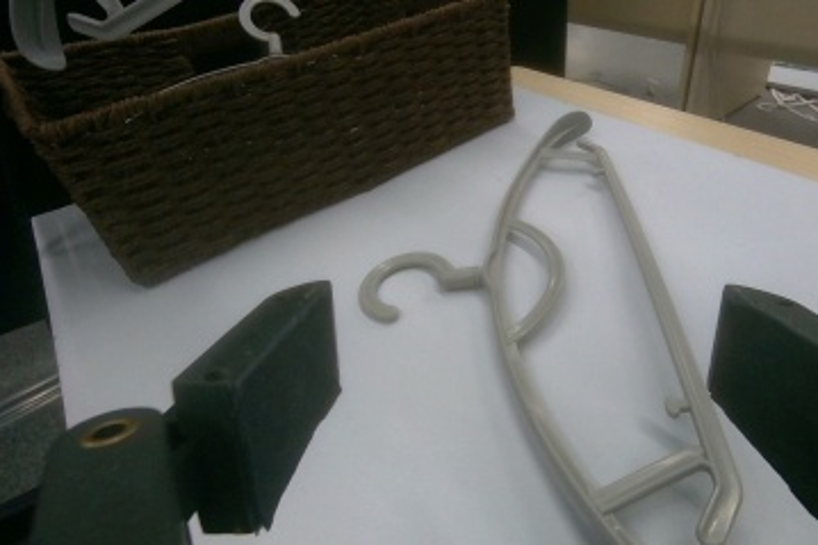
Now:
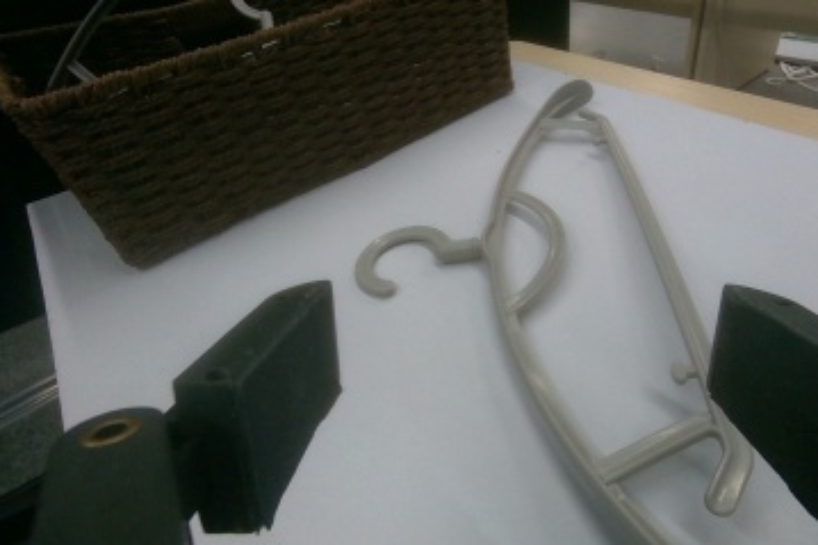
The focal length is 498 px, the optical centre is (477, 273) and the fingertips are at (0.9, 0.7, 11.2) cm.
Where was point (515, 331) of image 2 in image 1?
[515, 360]
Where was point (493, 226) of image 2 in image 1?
[494, 255]
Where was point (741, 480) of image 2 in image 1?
[732, 511]
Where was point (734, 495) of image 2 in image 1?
[725, 528]
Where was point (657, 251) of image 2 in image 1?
[653, 286]
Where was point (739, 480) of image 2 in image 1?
[729, 511]
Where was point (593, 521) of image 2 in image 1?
out of view
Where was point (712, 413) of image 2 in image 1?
[703, 447]
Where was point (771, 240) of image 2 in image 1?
[762, 276]
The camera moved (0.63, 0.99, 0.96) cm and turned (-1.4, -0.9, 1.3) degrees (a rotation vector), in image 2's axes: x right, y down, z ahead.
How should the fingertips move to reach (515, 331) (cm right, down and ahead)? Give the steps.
Same point in image 1: (515, 360)
Lens distortion: small
With the camera's turn undone = (515, 360) rotated by (1.4, 0.9, -1.3) degrees = (525, 347)
Parallax in y = 347 − 331 = 16 px
Pixels from centre = 347 − 273 = 74 px
Depth = (focal length × move down − pixels from centre × move ahead) / parallax = (498 × 0.99 − 74 × 0.96) / 16 = (493.02 − 71.04) / 16 = 421.98 / 16 = 26.4 cm
Right of the camera = (x − centre x) × depth / focal length = (515 − 477) × 26.4 / 498 = 2.0 cm
Down from the camera = (y − centre y) × depth / focal length = (331 − 273) × 26.4 / 498 = 3.1 cm
From the fingertips = (right, down, depth) − fingertips = (2.0, 3.1, 26.4) − (0.9, 0.7, 11.2) = (1.1, 2.4, 15.2) cm
Between the fingers? no
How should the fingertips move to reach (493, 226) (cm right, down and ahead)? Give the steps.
Same point in image 1: (494, 255)
Lens distortion: small
With the camera's turn undone = (494, 255) rotated by (1.4, 0.9, -1.3) degrees = (501, 242)
Parallax in y = 242 − 226 = 16 px
Pixels from centre = 242 − 273 = -31 px
Depth = (focal length × move down − pixels from centre × move ahead) / parallax = (498 × 0.99 − (-31) × 0.96) / 16 = (493.02 − (-29.76)) / 16 = 522.78 / 16 = 32.7 cm
Right of the camera = (x − centre x) × depth / focal length = (493 − 477) × 32.7 / 498 = 1.1 cm
Down from the camera = (y − centre y) × depth / focal length = (226 − 273) × 32.7 / 498 = -3.1 cm
From the fingertips = (right, down, depth) − fingertips = (1.1, -3.1, 32.7) − (0.9, 0.7, 11.2) = (0.2, -3.8, 21.5) cm
Between the fingers? no
